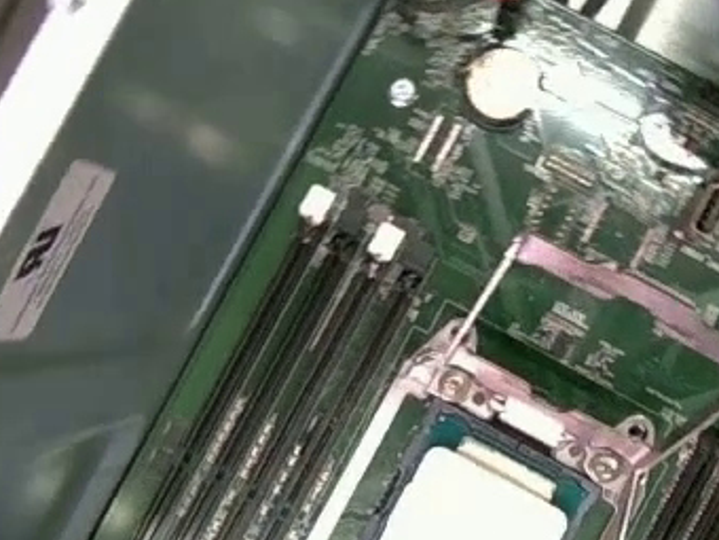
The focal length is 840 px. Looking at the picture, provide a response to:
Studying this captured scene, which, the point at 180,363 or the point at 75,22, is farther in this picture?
the point at 180,363

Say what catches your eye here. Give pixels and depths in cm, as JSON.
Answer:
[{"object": "cpu", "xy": [470, 522], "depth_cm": 22.4}, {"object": "hinged load plate", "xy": [669, 314], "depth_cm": 23.2}, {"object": "white label", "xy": [43, 253], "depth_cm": 12.8}, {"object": "round coin battery", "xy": [500, 81], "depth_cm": 23.4}]

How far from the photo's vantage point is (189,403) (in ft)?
0.792

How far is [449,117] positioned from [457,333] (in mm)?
62

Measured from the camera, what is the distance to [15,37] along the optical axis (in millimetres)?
90

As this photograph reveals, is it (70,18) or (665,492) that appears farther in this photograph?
(665,492)

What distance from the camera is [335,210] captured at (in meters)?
0.236

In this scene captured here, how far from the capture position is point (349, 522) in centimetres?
23.4

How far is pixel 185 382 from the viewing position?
0.793 feet

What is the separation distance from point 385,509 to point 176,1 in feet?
0.499

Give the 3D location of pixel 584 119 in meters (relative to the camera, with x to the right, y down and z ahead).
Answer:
(0.065, -0.043, 0.238)

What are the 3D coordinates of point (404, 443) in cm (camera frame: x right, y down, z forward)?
(1.3, 4.9, 23.5)

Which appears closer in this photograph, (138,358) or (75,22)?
(75,22)

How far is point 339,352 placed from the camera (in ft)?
0.776

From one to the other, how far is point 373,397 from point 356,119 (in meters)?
0.079

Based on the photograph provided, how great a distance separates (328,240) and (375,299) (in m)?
0.021

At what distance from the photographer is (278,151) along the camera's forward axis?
22.8 cm

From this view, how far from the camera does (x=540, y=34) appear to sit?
24.0 centimetres
